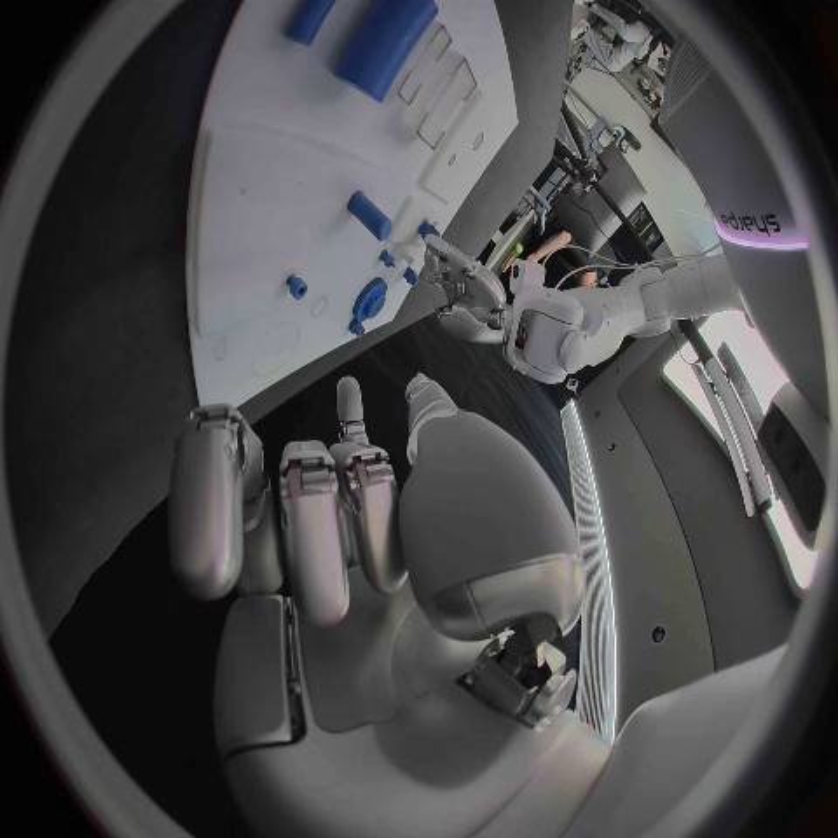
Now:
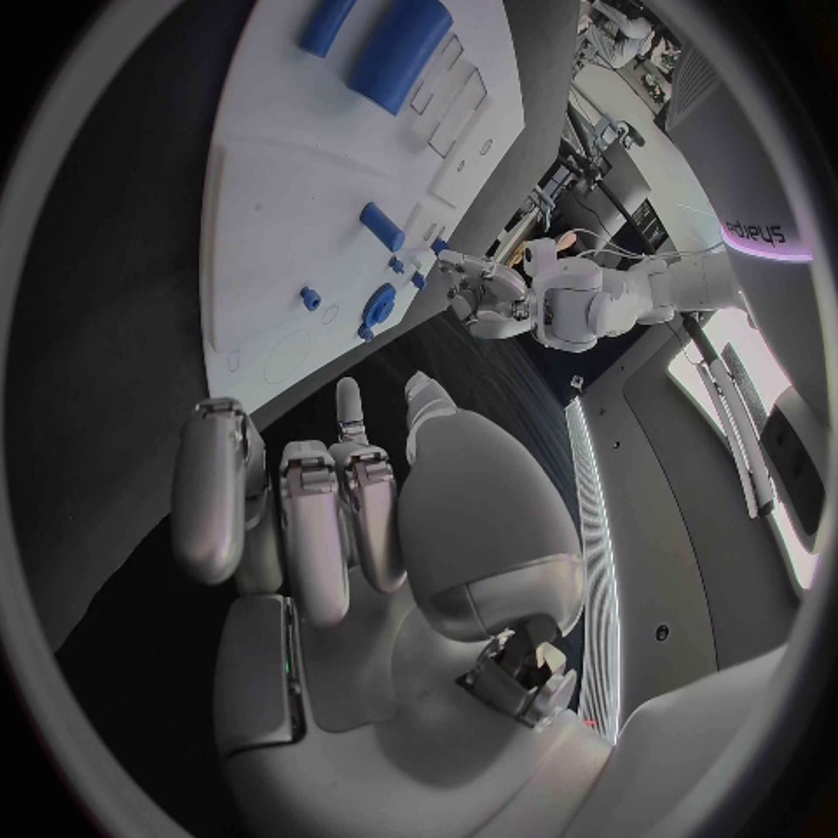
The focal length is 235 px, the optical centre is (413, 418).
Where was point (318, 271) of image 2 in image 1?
[305, 260]
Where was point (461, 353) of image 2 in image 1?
[456, 354]
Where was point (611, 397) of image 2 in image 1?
[607, 399]
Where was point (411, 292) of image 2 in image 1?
[403, 288]
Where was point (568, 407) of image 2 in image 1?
[563, 409]
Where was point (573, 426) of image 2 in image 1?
[568, 428]
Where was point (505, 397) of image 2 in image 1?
[500, 398]
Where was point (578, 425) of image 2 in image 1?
[573, 426]
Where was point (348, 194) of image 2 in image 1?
[335, 182]
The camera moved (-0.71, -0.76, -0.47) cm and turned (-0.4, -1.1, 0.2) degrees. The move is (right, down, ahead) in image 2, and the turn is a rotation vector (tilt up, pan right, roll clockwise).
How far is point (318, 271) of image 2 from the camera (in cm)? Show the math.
Match in image 1: (305, 260)
Lens distortion: too large to triangulate
Depth by eye ≈ 16.5 cm
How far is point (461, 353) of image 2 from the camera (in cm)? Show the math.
Match in image 1: (456, 354)
Lens distortion: too large to triangulate
Depth by eye ≈ 157.6 cm
